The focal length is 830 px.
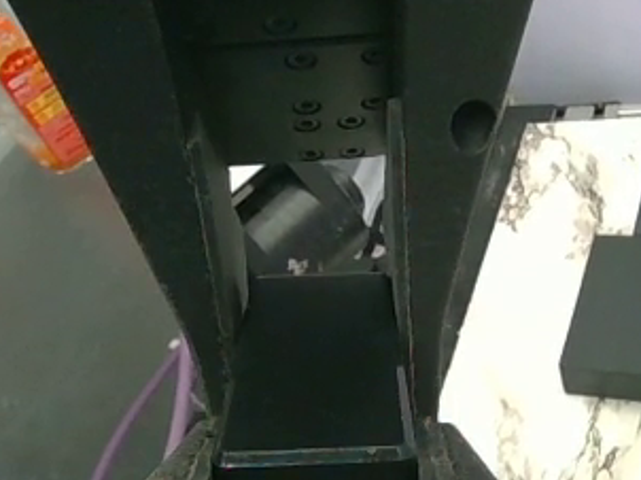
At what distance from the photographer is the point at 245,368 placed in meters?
0.142

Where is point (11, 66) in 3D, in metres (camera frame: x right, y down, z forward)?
(-0.258, -0.143, 0.733)

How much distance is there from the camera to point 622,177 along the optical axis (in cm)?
55.2

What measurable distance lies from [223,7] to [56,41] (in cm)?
3.1

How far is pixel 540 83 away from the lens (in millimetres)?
671

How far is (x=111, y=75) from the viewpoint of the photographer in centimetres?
13.1

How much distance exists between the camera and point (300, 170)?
0.421m

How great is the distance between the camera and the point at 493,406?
1.499 ft

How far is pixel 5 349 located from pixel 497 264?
382 mm

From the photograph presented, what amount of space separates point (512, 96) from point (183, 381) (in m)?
0.352

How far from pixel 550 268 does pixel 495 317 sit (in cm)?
4.9

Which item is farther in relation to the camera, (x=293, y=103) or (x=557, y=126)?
(x=557, y=126)

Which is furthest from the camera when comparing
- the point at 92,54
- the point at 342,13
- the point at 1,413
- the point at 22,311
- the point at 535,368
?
the point at 22,311

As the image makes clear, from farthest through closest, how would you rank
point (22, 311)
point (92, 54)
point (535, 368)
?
point (22, 311), point (535, 368), point (92, 54)

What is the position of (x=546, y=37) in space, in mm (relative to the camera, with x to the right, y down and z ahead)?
(172, -153, 642)

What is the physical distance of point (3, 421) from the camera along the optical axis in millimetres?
592

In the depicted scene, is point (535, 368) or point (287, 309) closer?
point (287, 309)

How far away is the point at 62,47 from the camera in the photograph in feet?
0.418

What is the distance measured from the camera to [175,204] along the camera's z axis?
144 mm

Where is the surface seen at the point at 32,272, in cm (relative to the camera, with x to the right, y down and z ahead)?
(-24.0, 2.9, 71.2)

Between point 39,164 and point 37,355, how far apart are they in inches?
10.75

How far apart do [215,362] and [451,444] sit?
0.168 feet

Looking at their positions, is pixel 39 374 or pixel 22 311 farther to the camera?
pixel 22 311
